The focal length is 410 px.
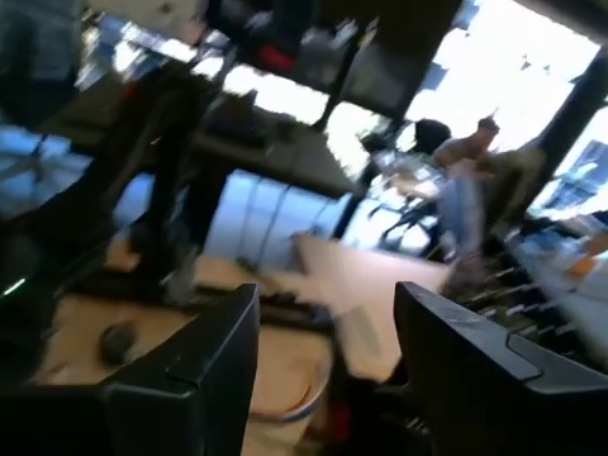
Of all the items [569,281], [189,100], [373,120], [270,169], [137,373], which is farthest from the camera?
[569,281]

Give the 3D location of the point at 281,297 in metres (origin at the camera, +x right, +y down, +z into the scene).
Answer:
(-0.047, 0.143, 0.847)

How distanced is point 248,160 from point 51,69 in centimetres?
183.6

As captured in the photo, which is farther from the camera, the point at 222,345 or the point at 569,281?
the point at 569,281

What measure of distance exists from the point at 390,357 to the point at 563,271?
4.059 meters

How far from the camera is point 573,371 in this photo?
0.204 ft

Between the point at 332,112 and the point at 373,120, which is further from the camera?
the point at 373,120

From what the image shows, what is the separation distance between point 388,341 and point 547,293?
2.128ft

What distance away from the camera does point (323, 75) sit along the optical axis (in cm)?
159.6

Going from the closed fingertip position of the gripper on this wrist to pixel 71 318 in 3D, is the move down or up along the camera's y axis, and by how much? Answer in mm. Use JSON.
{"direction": "down", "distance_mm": 125}

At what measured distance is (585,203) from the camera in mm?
4439

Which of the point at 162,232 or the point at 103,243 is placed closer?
the point at 103,243

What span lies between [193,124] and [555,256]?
173.75 inches

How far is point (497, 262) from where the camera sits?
13.16 inches

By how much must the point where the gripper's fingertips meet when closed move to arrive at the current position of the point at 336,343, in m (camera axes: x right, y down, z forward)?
(0.057, 0.213, 0.710)

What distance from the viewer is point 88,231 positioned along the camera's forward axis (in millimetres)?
407

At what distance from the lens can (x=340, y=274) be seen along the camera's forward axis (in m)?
1.211

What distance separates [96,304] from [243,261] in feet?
1.121

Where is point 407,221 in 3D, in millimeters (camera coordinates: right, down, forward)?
(630, -43, 2532)

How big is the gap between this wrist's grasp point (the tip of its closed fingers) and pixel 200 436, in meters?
0.056

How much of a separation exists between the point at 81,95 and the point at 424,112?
313.3 cm

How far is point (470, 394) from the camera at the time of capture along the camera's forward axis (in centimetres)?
7.0

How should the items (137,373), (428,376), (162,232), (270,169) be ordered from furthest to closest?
(270,169) > (162,232) > (428,376) > (137,373)

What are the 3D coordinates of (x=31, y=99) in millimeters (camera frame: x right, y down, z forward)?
(-1312, -618, 1907)

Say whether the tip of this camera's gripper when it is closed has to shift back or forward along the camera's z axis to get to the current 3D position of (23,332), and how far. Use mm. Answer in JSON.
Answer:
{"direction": "forward", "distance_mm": 258}

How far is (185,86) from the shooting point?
0.504 metres

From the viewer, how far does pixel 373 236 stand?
2571 millimetres
